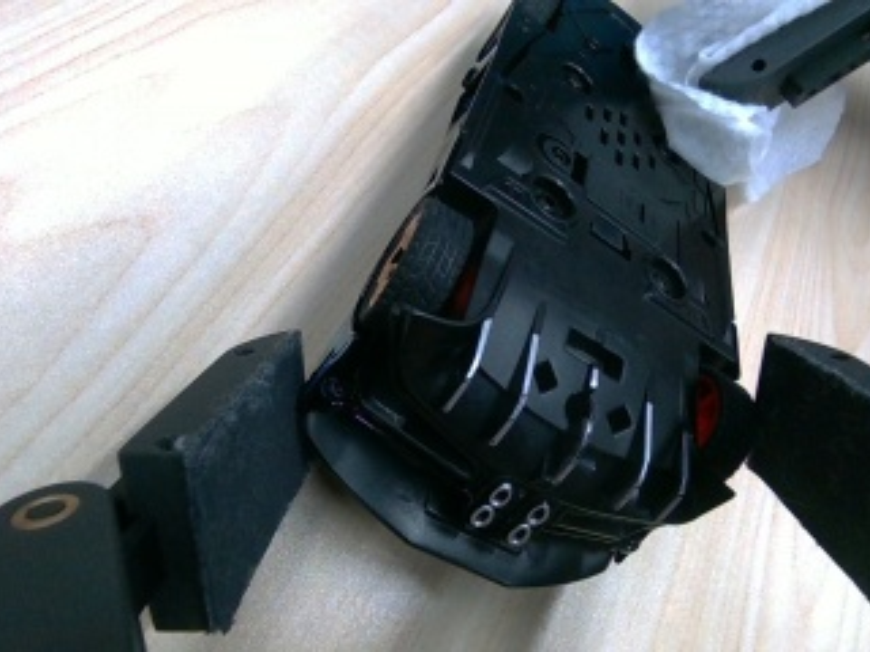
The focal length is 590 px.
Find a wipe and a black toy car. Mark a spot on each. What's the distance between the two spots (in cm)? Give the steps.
Wipe: pixel (749, 142), depth ≈ 12.9 cm
Black toy car: pixel (515, 414), depth ≈ 7.5 cm
Difference in the image plane ≈ 7.5 cm
Depth difference = 12.9 − 7.5 = 5.4 cm
Distance = √(difference in the image plane² + depth difference²) = √(7.5² + 5.4²) = 9.2 cm
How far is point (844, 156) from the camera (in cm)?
23.1
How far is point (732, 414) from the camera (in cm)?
8.8
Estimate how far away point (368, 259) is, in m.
0.129
